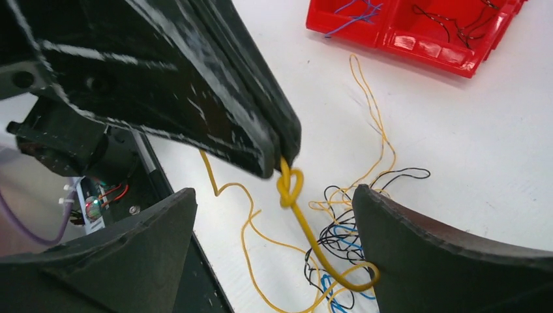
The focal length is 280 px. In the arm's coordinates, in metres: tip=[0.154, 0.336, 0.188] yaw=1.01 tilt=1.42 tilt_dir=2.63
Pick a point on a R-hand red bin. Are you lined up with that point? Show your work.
R-hand red bin: pixel (444, 32)
Going straight down, the gripper lands at: (274, 192)
Gap right in the picture: about 0.191 m
Gap up in the picture: about 0.282 m
Picture right, in the arm's axes = (cos(yaw), sin(yaw)) = (cos(1.01), sin(1.01)) = (0.532, 0.847)
Picture up, in the arm's axes = (-sin(yaw), cos(yaw)) = (-0.847, 0.532)
Move = gap right * picture right + gap up * picture up = 0.191 * (0.532, 0.847) + 0.282 * (-0.847, 0.532) = (-0.137, 0.312) m
Goal = tip + move = (0.154, 0.336) + (-0.137, 0.312) = (0.017, 0.648) m
Distance to move = sqrt((-0.137)^2 + 0.312^2) = 0.341 m
Lined up (within 0.02 m)? 0.341 >= 0.02, so no
